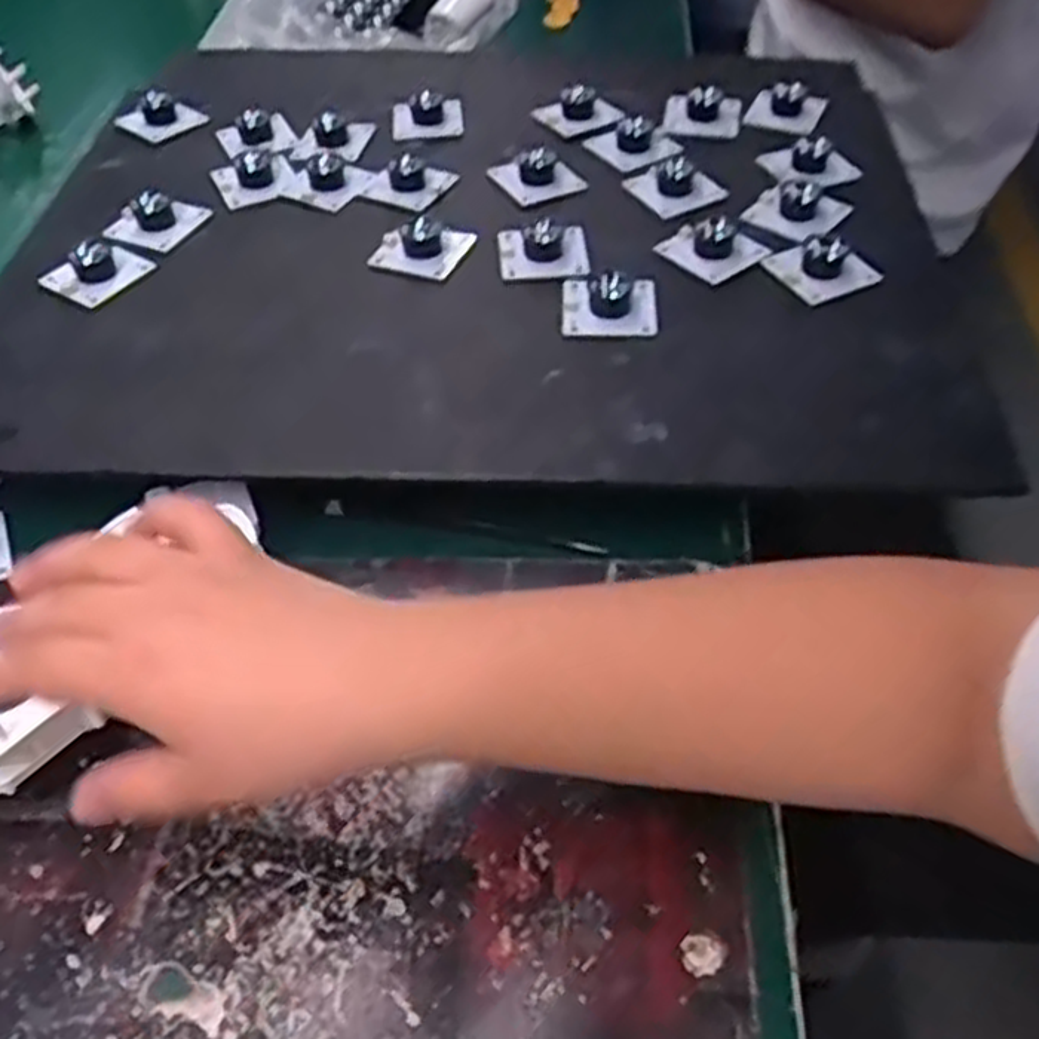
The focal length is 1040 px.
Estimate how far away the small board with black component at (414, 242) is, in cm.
54.2
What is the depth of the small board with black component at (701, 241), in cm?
53.2
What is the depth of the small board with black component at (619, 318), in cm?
50.4
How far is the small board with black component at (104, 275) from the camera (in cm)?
53.7
